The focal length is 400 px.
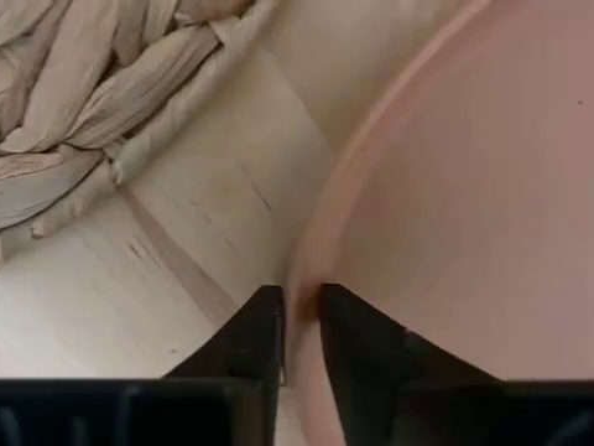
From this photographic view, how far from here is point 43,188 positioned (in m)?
0.082

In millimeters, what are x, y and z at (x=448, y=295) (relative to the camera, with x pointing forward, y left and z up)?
(112, -41, -20)

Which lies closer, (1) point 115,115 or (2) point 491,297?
(1) point 115,115

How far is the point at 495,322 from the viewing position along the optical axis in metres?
0.115

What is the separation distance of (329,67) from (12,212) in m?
0.076

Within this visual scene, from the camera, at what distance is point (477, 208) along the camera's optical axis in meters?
0.105

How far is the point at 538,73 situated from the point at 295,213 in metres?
0.064

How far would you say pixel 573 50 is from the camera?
0.094 m

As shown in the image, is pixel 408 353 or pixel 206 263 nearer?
pixel 408 353

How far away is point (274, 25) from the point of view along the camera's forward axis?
0.269 feet

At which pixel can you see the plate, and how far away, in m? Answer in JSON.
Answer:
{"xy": [495, 186], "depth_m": 0.103}

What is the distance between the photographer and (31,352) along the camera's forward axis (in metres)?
0.102

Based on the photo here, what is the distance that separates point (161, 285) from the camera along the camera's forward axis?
0.326 feet

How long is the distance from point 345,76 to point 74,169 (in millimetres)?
61

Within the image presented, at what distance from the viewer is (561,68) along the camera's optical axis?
0.095m

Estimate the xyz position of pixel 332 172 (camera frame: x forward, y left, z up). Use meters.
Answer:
(0.096, -0.008, 0.012)

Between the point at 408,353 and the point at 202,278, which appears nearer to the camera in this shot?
the point at 408,353

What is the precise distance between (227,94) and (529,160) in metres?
0.074
